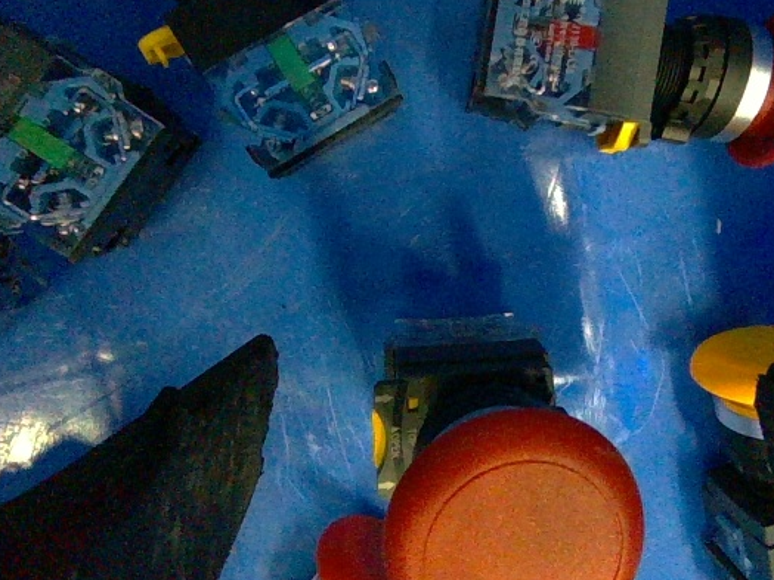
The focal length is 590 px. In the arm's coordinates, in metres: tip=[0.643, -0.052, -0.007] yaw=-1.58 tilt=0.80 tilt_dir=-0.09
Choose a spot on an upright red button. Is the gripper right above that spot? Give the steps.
Upright red button: pixel (513, 502)
Where the gripper would land: (501, 366)
Offset right in the image ≈ -0.004 m
Offset up in the image ≈ -0.020 m
Image right, in the arm's axes = (cos(yaw), sin(yaw)) = (cos(-1.58), sin(-1.58)) = (-0.009, -1.000)
Image up, in the arm's axes = (-sin(yaw), cos(yaw)) = (1.000, -0.009)
Move = offset right · image right + offset up · image up = -0.004 · (-0.009, -1.000) + (-0.020) · (1.000, -0.009) = (-0.020, 0.004) m
Target = tip + move = (0.643, -0.052) + (-0.020, 0.004) = (0.623, -0.048) m
Length of the move = √((-0.020)² + 0.004²) = 0.02040 m
Lined up (within 0.02 m)? 0.02040 ≥ 0.02, so no
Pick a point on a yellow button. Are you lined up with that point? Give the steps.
Yellow button: pixel (740, 354)
Where the gripper would land: (501, 366)
Offset right in the image ≈ 0.065 m
Offset up in the image ≈ 0.006 m
Image right, in the arm's axes = (cos(yaw), sin(yaw)) = (cos(-1.58), sin(-1.58)) = (-0.009, -1.000)
Image up, in the arm's axes = (-sin(yaw), cos(yaw)) = (1.000, -0.009)
Move = offset right · image right + offset up · image up = 0.065 · (-0.009, -1.000) + 0.006 · (1.000, -0.009) = (0.005, -0.065) m
Target = tip + move = (0.643, -0.052) + (0.005, -0.065) = (0.648, -0.117) m
Length of the move = √(0.005² + (-0.065)²) = 0.065 m
Lined up (within 0.02 m)? 0.065 ≥ 0.02, so no
